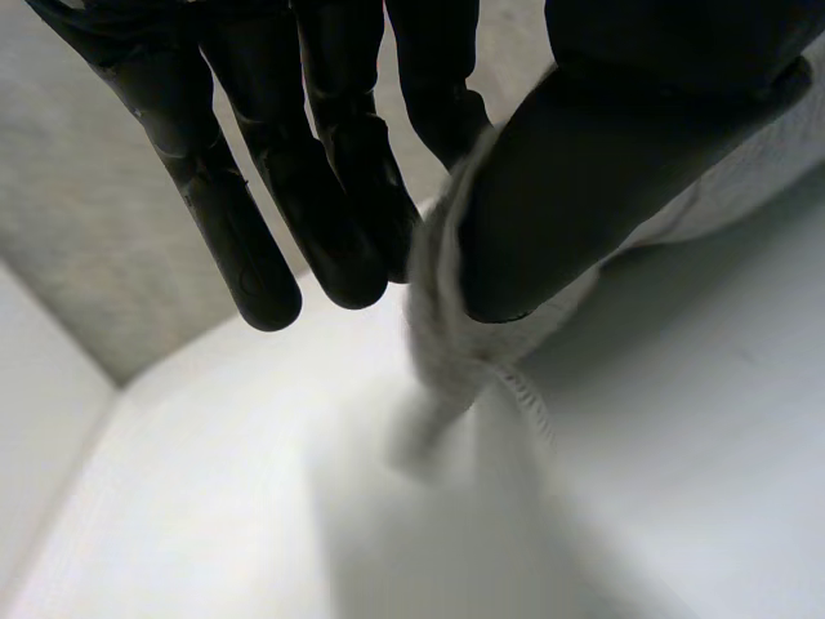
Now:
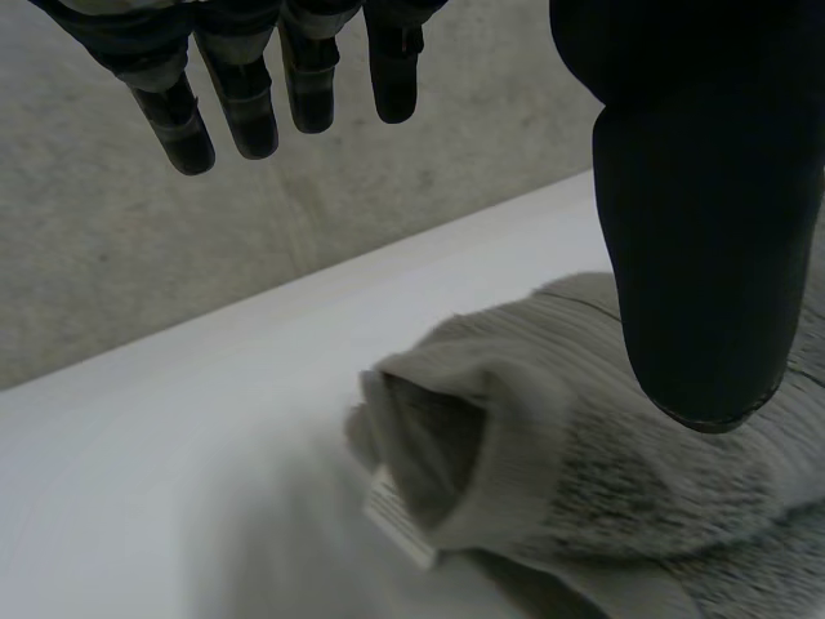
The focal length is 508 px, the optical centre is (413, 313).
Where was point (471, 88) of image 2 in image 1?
out of view
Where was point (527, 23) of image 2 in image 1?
out of view
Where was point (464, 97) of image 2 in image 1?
out of view
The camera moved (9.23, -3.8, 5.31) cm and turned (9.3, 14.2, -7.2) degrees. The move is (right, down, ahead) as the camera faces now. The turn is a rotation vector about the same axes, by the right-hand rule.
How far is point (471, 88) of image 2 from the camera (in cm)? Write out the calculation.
Match in image 1: out of view, so can't triangulate
Estimated depth ~ 73.8 cm
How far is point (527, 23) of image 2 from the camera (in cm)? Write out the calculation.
Match in image 1: out of view, so can't triangulate
Estimated depth ~ 76.3 cm
